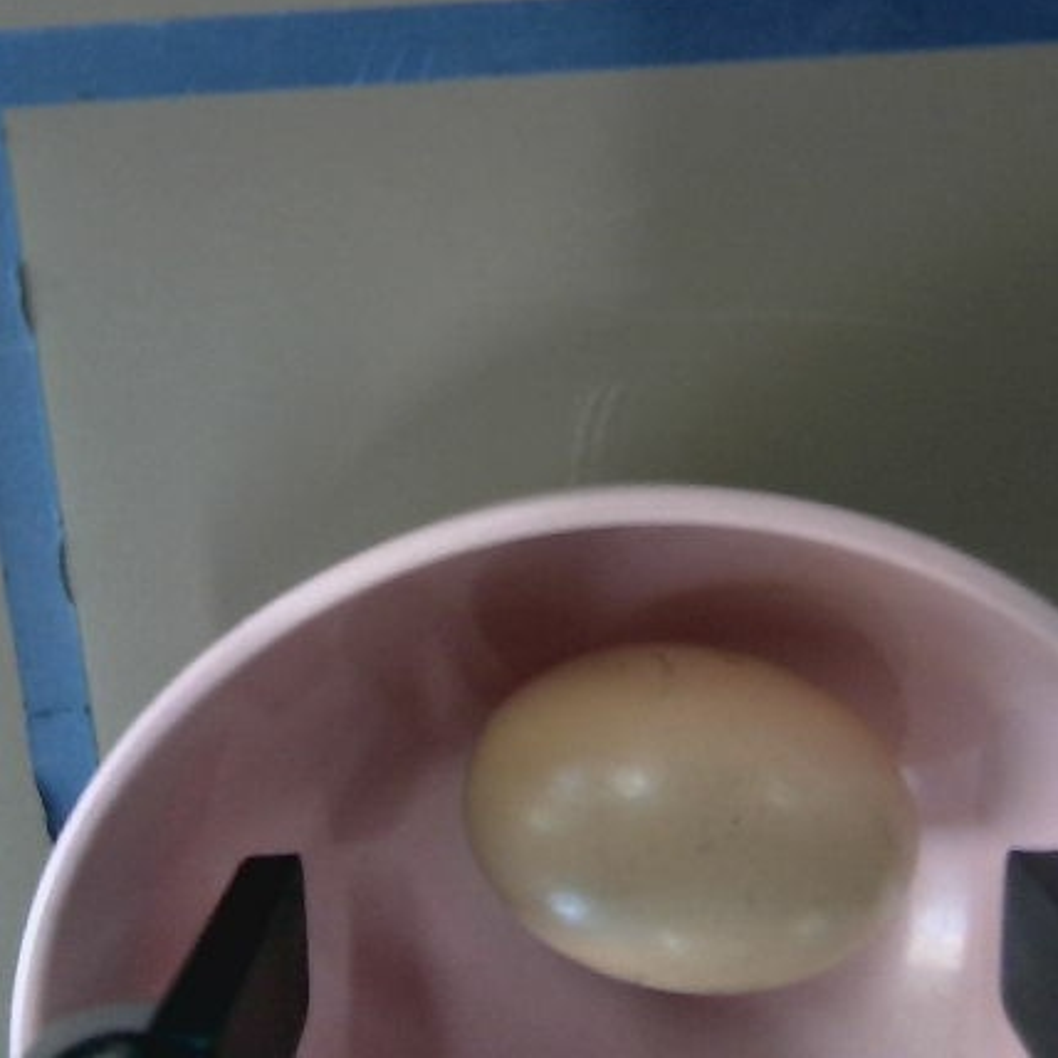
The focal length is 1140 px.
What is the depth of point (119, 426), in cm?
15.9
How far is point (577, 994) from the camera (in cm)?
17.2
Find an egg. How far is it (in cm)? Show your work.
Position in the image: (685, 816)
Edge pixels: (465, 819), (915, 819)
Size in the image = 915 - 465 = 450 px
Actual size: about 5.7 cm
Distance from the camera = focal length * actual size / size in the image = 1140 * 5.7 / 450 = 14.4 cm
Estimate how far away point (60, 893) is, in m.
0.115
